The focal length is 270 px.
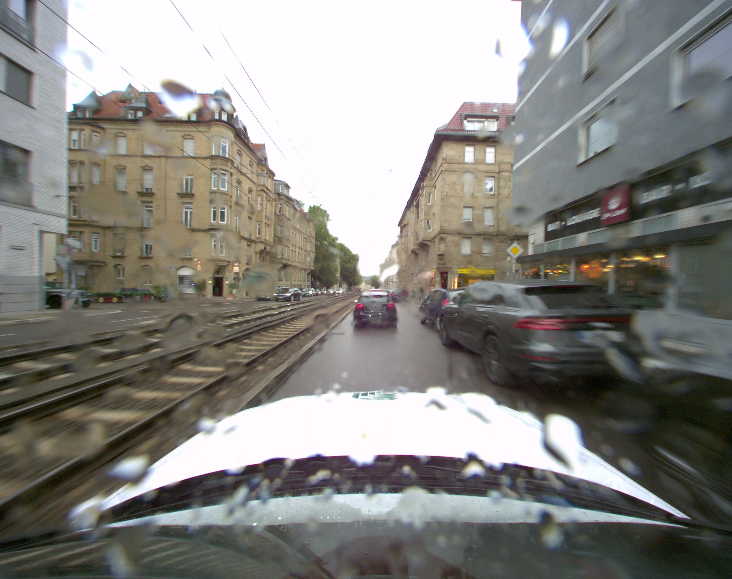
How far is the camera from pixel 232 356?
6.38 m

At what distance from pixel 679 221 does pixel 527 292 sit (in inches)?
216

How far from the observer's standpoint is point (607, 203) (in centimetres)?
813

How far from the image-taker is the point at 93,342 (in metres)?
6.72

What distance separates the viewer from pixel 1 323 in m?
9.93

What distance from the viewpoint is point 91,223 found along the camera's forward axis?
28.3 m

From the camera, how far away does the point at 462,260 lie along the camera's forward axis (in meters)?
28.7

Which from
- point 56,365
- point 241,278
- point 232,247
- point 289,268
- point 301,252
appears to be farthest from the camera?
point 301,252

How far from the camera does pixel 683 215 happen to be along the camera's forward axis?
6.26m

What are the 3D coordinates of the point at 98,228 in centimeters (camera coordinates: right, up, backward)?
(-2848, 613, -2862)

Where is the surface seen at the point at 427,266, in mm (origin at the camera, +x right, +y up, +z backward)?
(7279, 2765, -35220)

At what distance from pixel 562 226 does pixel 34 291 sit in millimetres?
23276

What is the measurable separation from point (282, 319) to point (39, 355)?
22.1 feet

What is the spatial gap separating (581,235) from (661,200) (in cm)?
270

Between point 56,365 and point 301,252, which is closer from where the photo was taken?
point 56,365

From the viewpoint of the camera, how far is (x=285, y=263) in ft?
151

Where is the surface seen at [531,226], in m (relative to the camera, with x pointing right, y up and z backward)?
(7.23, 2.75, -12.38)

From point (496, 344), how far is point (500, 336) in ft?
0.75

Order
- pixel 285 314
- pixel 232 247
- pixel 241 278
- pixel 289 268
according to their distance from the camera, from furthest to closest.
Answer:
1. pixel 289 268
2. pixel 241 278
3. pixel 232 247
4. pixel 285 314

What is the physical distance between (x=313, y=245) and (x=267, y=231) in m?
28.9

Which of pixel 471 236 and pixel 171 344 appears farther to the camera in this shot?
pixel 471 236

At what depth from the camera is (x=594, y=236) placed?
346 inches

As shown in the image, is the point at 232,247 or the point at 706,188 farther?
the point at 232,247
